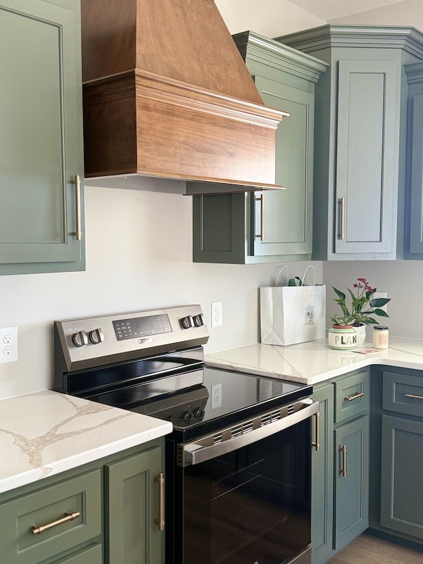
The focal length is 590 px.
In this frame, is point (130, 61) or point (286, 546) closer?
point (130, 61)

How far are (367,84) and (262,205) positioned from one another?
0.86 meters

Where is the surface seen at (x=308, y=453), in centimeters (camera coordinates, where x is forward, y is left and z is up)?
(231, -38, -66)

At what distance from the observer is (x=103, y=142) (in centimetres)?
186

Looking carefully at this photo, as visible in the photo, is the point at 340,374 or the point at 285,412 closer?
the point at 285,412

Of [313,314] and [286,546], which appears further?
[313,314]

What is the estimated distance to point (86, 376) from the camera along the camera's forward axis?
6.81ft

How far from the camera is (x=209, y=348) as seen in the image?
2.75 m

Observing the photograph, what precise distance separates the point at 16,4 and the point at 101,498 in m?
1.34

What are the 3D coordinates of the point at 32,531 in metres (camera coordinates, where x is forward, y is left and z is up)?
(1.41, 0.42, -0.59)

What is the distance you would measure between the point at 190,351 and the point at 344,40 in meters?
1.61

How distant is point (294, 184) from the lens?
2.72 metres

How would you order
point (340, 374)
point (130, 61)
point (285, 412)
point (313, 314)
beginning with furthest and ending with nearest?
point (313, 314) > point (340, 374) > point (285, 412) > point (130, 61)

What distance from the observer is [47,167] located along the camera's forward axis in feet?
5.60

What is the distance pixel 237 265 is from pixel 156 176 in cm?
113

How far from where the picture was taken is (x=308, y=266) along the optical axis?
3.32 meters

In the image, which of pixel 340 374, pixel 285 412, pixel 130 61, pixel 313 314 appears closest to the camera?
pixel 130 61

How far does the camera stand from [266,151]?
7.47 ft

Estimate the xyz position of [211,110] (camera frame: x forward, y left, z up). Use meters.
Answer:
(2.00, 0.00, 0.58)

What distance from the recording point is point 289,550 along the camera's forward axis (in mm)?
2186

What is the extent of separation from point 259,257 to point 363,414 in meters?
0.88

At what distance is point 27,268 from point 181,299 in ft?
3.29

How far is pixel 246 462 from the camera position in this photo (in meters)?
1.96
